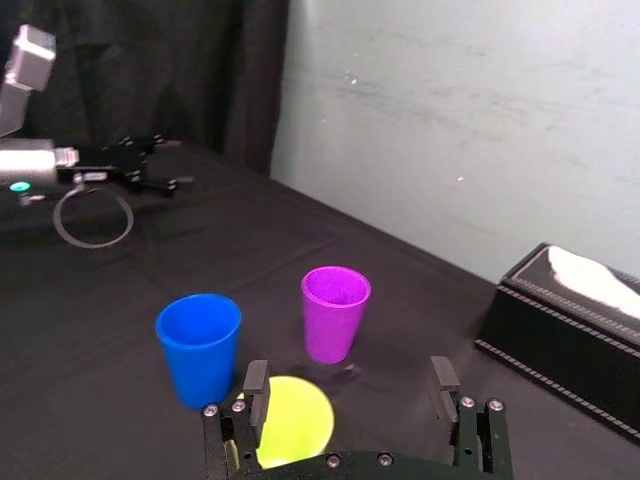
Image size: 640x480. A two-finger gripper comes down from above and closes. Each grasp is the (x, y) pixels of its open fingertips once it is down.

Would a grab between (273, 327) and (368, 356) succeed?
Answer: No

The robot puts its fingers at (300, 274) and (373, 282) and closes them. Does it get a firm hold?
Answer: No

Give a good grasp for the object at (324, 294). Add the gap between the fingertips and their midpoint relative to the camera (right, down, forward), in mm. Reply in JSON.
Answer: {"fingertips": [[289, 303], [375, 316]], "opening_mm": 85, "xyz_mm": [8, 63, 387]}

